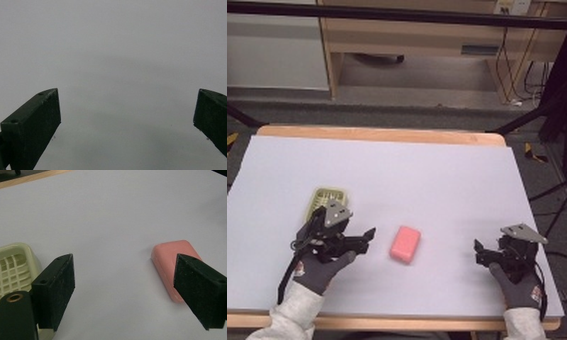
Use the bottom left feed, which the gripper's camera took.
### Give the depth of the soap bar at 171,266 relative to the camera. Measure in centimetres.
18.6 cm

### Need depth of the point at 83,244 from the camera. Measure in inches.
9.3 in

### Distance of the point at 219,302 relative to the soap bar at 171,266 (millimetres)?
120 mm

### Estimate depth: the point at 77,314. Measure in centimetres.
17.2 cm

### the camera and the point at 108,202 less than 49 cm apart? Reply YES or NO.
YES

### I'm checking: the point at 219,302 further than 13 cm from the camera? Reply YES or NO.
NO

